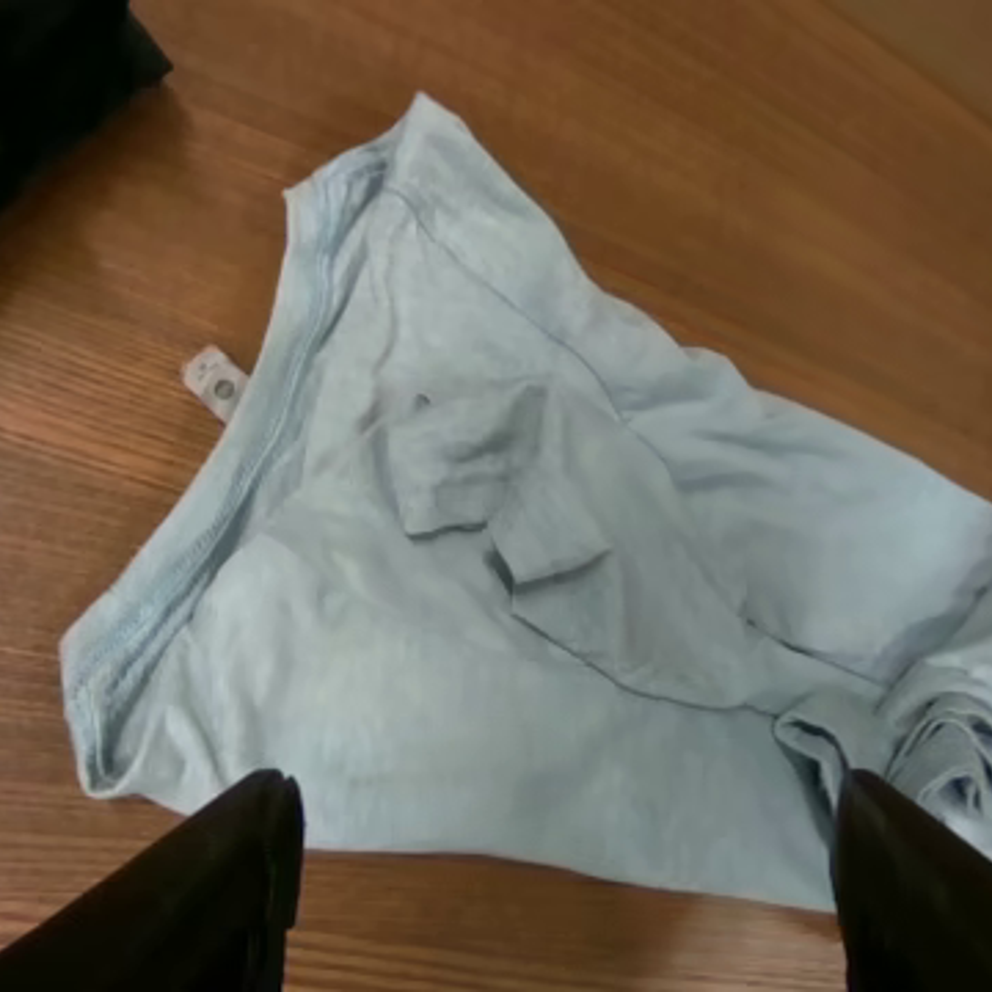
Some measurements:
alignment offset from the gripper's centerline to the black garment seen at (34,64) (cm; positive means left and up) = (+14.2, +7.2)
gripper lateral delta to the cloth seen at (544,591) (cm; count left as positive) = +1.0
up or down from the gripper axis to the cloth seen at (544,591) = down
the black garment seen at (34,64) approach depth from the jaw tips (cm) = 18.8
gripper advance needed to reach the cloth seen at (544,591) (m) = 0.212
